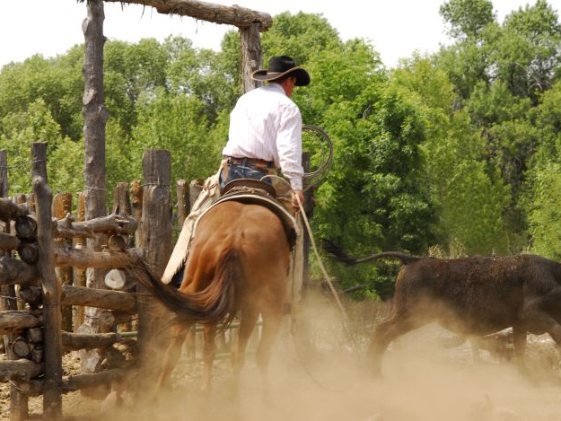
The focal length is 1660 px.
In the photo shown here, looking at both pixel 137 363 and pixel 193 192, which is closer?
pixel 137 363

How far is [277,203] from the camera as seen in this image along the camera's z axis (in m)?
13.2

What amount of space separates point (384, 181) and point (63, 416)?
56.6 metres

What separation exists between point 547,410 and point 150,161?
4322mm

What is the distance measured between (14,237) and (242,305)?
1.76 metres

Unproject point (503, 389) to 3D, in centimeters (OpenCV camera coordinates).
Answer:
(234, 188, 1752)

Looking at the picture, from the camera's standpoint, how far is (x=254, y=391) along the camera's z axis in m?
15.3

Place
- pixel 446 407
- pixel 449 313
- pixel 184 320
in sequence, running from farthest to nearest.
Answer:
1. pixel 449 313
2. pixel 446 407
3. pixel 184 320

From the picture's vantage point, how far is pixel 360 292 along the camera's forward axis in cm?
6609

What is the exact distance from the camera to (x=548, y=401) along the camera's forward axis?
53.2 ft

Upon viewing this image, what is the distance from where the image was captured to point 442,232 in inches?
3056

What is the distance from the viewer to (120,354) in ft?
49.5

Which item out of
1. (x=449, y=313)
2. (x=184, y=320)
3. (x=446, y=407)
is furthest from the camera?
(x=449, y=313)

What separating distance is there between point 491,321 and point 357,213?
52.6m

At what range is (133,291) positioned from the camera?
594 inches

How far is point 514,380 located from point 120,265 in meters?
5.64

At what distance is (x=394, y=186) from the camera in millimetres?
69039

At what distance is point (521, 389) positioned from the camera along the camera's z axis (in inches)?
693

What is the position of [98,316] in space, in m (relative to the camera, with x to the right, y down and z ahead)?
(-1.68, 0.98, 15.28)

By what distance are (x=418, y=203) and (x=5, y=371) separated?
57.7 metres

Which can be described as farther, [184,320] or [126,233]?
[126,233]

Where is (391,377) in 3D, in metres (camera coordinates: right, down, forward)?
(1.19, 1.79, 17.82)

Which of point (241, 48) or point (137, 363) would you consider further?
point (241, 48)
